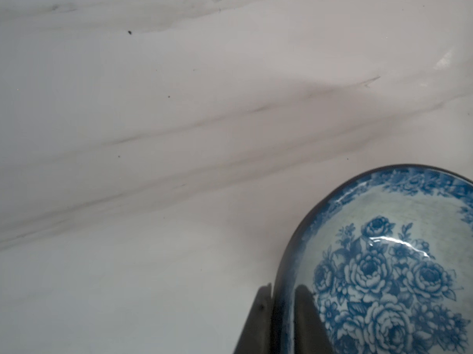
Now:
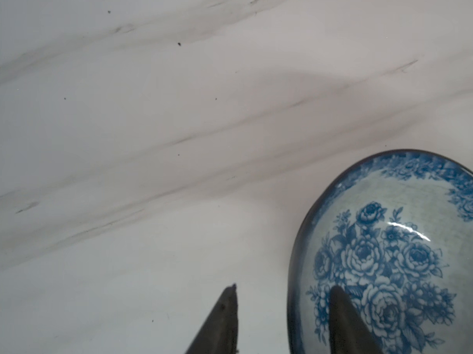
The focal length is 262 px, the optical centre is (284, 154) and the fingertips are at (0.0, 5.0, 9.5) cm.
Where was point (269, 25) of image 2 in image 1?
[233, 25]
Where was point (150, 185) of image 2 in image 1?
[79, 190]
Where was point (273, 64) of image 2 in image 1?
[236, 66]
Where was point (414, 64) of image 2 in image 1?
[377, 80]
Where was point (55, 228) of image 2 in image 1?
out of view
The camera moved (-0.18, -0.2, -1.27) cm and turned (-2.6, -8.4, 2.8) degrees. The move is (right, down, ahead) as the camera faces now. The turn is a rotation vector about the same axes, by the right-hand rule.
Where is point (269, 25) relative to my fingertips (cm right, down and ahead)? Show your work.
In image 1: (233, 25)
Lens distortion: small
Without the rotation = (233, 25) rotated by (2.6, 8.4, -2.8) degrees = (265, 14)
Disparity in y = 14 - 25 = -11 px
Pixels from centre = 14 - 154 = -140 px
Depth = (focal length * move down - pixels from centre * move ahead) / disparity = (262 * (-0.2) - (-140) * (-1.27)) / (-11) = (-52.4 - 177.8) / (-11) = -230.2 / (-11) = 20.9 cm
Right of the camera ~ -1.2 cm
Down from the camera ~ -9.6 cm
Offset = (right, down, depth) - fingertips = (-1.2, -9.6, 20.9) - (0.0, 5.0, 9.5) = (-1.2, -14.6, 11.4) cm
Between the fingers? no
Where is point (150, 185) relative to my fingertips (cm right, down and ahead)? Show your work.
In image 1: (79, 190)
Lens distortion: small
Without the rotation = (79, 190) rotated by (2.6, 8.4, -2.8) degrees = (137, 183)
Disparity in x = 137 - 150 = -13 px
Pixels from centre = 137 - 284 = -147 px
Depth = (focal length * move right - pixels from centre * move ahead) / disparity = (262 * (-0.18) - (-147) * (-1.27)) / (-13) = (-47.16 - 186.69) / (-13) = -233.85 / (-13) = 18.0 cm
Right of the camera = (x - centre x) * depth / focal length = (150 - 284) * 18.0 / 262 = -9.2 cm
Down from the camera = (y - centre y) * depth / focal length = (185 - 154) * 18.0 / 262 = 2.1 cm
Offset = (right, down, depth) - fingertips = (-9.2, 2.1, 18.0) - (0.0, 5.0, 9.5) = (-9.2, -2.9, 8.5) cm
Between the fingers? no
